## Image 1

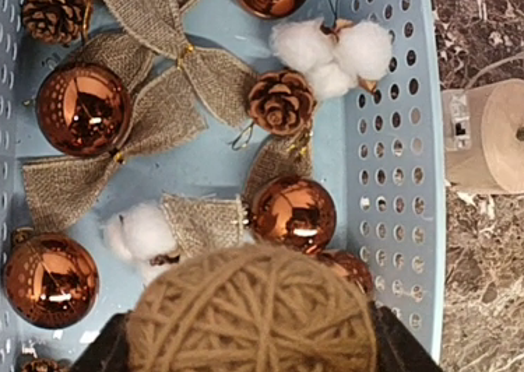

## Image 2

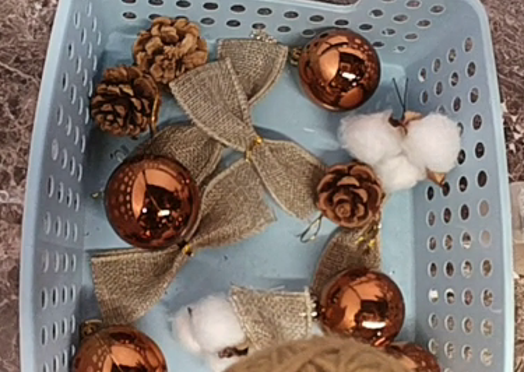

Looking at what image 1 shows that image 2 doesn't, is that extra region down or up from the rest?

Down

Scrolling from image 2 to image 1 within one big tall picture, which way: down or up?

Down

